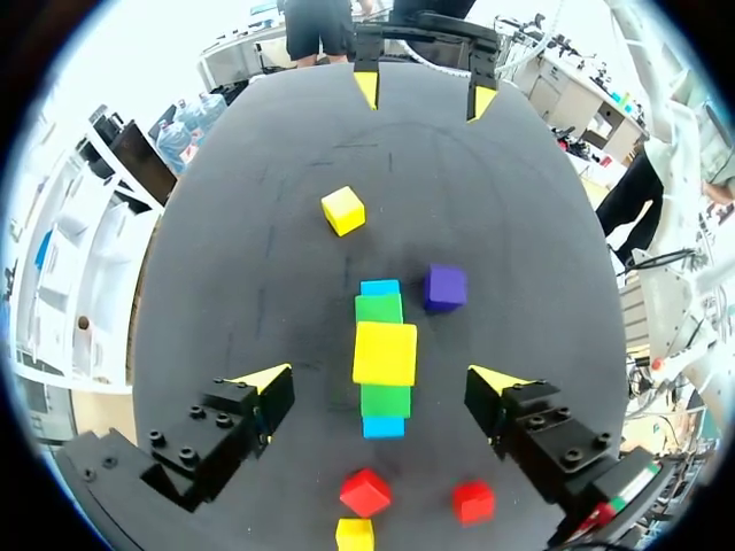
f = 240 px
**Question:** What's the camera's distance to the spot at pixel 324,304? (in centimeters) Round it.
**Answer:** Maybe 22 cm.

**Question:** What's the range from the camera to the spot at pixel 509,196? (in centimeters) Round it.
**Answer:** Close to 26 cm.

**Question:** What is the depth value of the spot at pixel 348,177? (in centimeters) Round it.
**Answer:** Somewhere near 27 cm.

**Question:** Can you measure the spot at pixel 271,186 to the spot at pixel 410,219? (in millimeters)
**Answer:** Just about 175 mm.

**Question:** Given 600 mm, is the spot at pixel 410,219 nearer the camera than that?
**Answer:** yes

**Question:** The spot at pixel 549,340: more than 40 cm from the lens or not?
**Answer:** no

